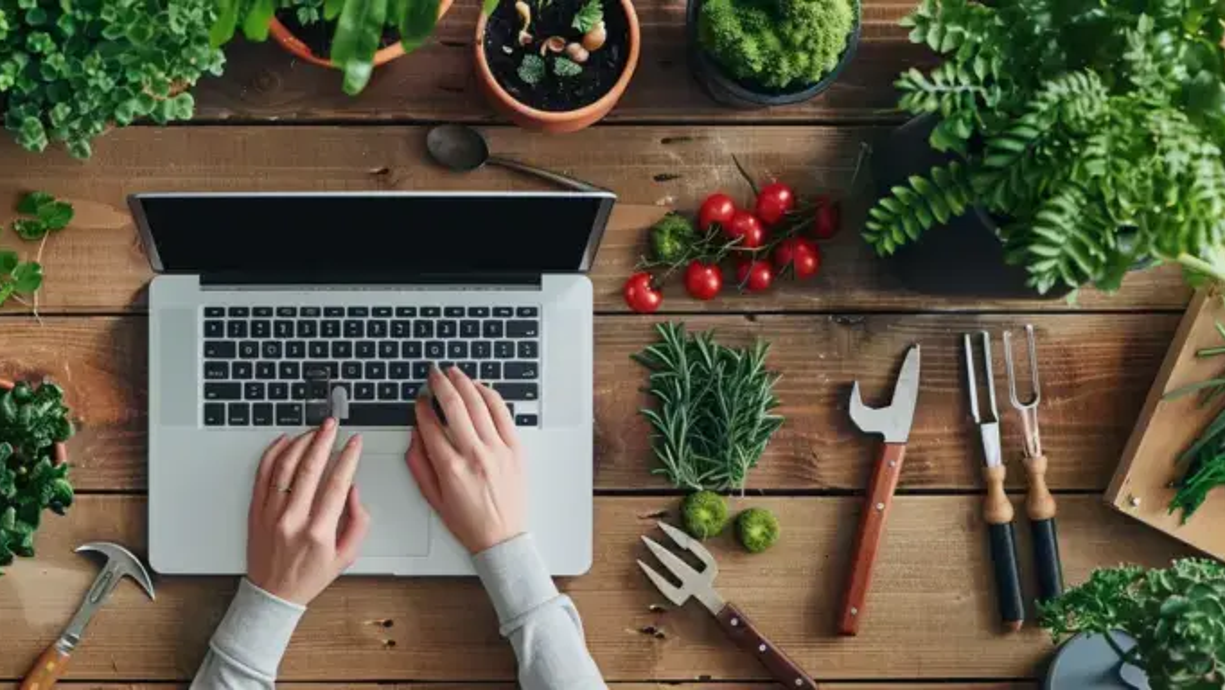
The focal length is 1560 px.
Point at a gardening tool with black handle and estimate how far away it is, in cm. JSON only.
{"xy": [992, 480], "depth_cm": 114.6}
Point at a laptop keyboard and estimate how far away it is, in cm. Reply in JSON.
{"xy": [360, 362], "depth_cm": 113.5}
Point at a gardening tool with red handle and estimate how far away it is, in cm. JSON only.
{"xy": [881, 480], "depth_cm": 114.8}
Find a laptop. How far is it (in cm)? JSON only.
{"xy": [363, 358], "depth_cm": 113.5}
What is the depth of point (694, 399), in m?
1.15
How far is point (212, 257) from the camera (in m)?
1.12
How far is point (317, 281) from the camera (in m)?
1.13
